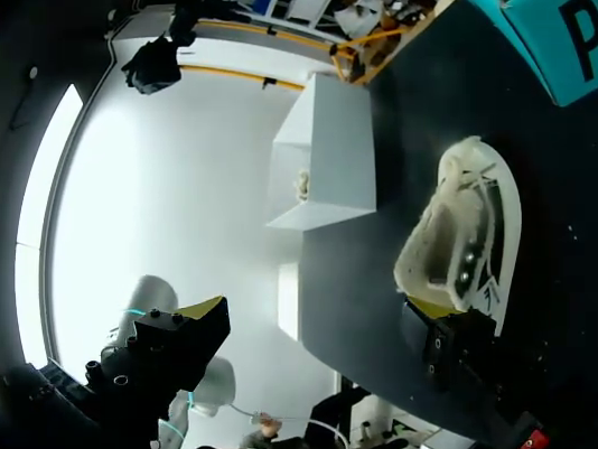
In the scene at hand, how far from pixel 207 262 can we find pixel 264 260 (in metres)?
0.39

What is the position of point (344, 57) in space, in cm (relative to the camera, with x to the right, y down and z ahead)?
(38.9, -153.6, 176.4)

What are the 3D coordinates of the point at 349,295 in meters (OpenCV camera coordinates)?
(0.109, 0.154, 0.492)

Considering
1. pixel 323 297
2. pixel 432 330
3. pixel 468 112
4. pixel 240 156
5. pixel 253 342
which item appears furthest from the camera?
pixel 240 156

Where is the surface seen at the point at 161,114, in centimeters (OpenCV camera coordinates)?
(-108.1, -83.3, 147.5)

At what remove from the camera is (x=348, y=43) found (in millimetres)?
1548

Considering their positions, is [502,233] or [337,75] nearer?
[502,233]

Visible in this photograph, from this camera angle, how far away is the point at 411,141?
349mm

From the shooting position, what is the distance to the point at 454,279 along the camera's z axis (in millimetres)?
159

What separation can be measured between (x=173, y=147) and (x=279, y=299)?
131.5cm

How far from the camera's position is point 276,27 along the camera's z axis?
63.55 inches

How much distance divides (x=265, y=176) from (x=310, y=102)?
45.51 inches

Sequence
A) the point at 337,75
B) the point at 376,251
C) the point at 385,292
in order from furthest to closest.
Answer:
the point at 337,75 > the point at 376,251 > the point at 385,292

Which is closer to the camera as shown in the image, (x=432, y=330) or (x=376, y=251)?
(x=432, y=330)

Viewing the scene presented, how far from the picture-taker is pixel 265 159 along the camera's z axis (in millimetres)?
1685

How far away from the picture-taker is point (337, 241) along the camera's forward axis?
57.3 centimetres

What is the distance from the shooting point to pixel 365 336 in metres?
0.42

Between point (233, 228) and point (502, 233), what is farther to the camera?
point (233, 228)

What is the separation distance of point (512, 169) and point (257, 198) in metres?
1.54

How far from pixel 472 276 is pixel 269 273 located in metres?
1.47

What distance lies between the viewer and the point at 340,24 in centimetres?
167.4

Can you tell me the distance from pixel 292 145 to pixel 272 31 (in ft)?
4.58

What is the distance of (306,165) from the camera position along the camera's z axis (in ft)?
2.67
